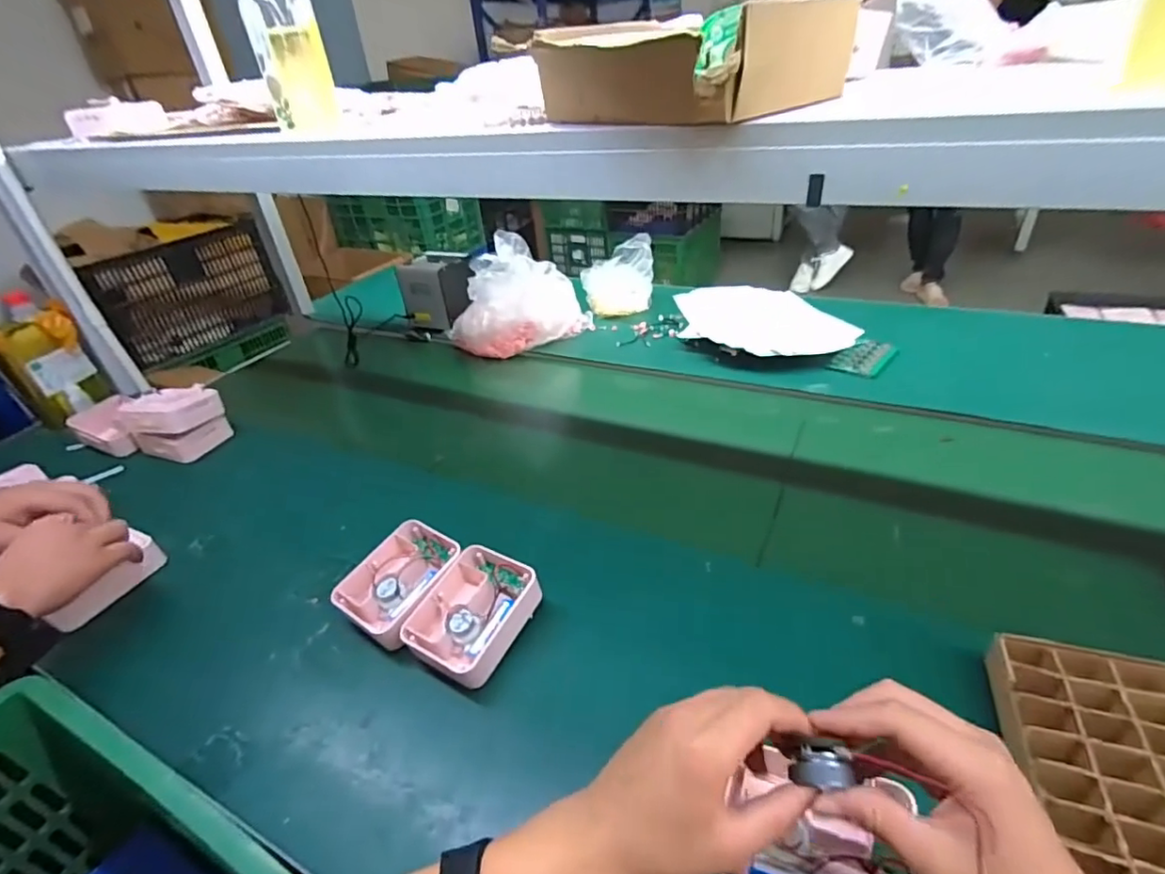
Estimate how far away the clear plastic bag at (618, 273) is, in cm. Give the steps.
Edges: (635, 234), (635, 314)
Physical size ≈ 17.8 cm
Size in pixels = 314 - 234 = 80 px
Focal length ≈ 560 px
Depth = focal length × physical size / size in pixels = 560 × 17.8 / 80 = 124.6 cm
